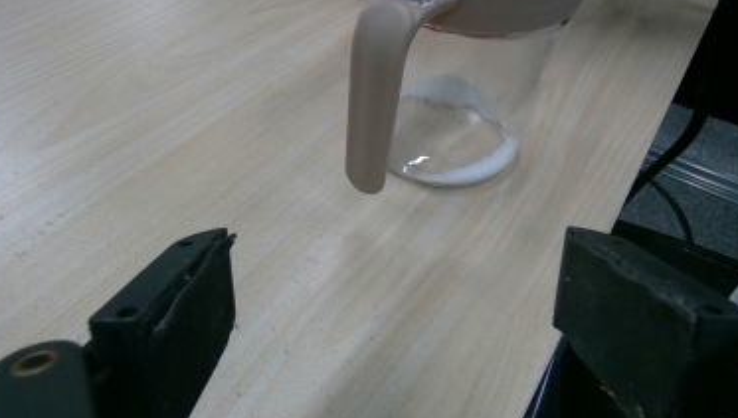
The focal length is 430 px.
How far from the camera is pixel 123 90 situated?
24.1 centimetres

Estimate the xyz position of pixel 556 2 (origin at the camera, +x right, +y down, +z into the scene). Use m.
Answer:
(0.059, -0.065, 0.138)

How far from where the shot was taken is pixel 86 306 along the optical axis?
0.157m

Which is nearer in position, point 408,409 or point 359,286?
point 408,409

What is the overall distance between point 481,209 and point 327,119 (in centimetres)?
9.4

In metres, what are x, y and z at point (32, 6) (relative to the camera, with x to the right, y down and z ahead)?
(-0.233, -0.140, 0.295)

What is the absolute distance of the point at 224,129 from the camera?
0.223 meters

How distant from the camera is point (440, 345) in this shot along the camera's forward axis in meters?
0.155

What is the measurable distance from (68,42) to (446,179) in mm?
254

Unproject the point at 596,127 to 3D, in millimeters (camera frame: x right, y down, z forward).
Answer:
(124, -44, 236)

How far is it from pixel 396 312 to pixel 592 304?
0.088 metres

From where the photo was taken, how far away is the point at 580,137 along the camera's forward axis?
0.231 metres

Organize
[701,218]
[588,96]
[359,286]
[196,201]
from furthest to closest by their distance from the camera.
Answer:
[701,218] > [588,96] > [196,201] > [359,286]

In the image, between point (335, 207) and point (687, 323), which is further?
point (335, 207)

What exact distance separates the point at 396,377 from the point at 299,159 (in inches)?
4.47

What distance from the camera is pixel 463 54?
150 mm

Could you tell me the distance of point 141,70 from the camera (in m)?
0.253

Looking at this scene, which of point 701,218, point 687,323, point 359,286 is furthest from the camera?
point 701,218

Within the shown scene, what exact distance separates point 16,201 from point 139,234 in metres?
0.061

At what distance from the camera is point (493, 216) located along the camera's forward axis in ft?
0.636

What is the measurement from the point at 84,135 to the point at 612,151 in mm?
271

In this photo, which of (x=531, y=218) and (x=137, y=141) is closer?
(x=531, y=218)

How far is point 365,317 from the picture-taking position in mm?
160
